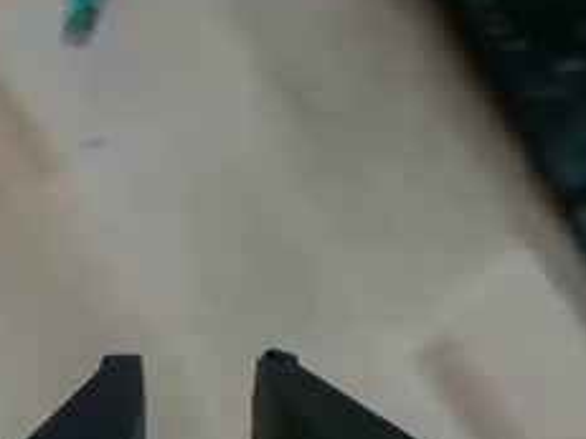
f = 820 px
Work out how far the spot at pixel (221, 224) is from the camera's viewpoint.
19.3 cm
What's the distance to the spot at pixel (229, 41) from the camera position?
20.9 cm
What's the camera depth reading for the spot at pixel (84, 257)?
18.0 cm
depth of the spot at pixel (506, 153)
22.3 cm
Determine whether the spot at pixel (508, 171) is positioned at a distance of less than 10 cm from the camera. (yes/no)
no
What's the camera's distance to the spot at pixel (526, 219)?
21.9 cm
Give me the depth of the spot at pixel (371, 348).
19.5 cm
